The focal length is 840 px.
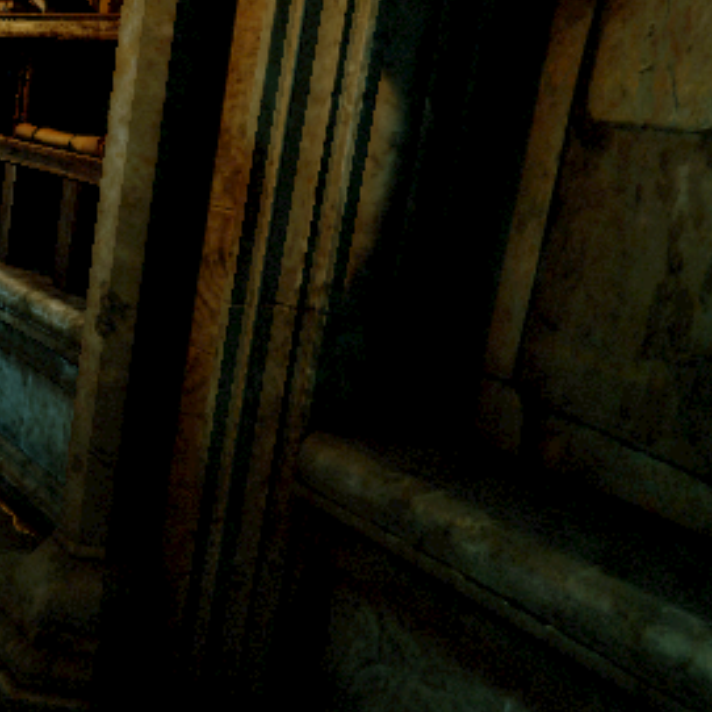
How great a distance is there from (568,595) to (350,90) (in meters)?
1.20

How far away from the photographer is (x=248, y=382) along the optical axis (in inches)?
81.6

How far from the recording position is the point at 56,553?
226 centimetres

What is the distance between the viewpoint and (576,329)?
2057mm

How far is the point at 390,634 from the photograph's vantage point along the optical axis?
209 centimetres

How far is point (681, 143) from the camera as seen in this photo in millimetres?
1844

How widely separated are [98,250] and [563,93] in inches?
48.0

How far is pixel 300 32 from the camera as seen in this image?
6.22 ft

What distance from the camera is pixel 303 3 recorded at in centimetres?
188

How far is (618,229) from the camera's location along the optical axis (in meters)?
1.96

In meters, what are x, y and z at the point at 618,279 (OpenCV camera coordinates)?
(0.64, -0.19, 1.97)

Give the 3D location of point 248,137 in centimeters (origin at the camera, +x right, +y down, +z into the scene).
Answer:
(-24, -50, 194)

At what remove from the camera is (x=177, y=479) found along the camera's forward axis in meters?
2.24

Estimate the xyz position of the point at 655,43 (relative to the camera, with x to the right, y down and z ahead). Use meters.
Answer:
(0.70, -0.73, 1.88)
